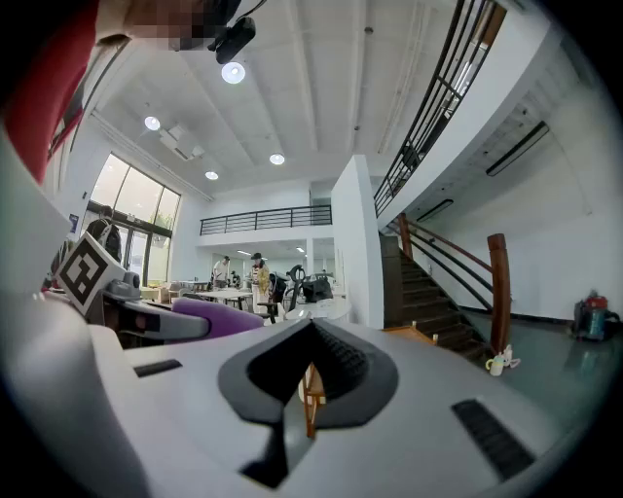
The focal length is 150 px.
<question>How far into the scene is the point at (413,234), counting from the camera in m?</question>
<answer>Approximately 2.51 metres.</answer>
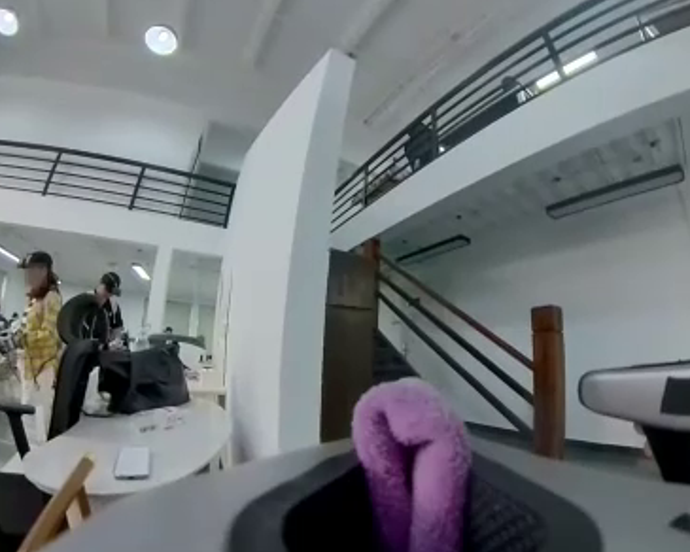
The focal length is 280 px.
<question>How far into the scene is the point at (246,99), counting from the camera in m?</question>
<answer>Approximately 4.73 metres.</answer>
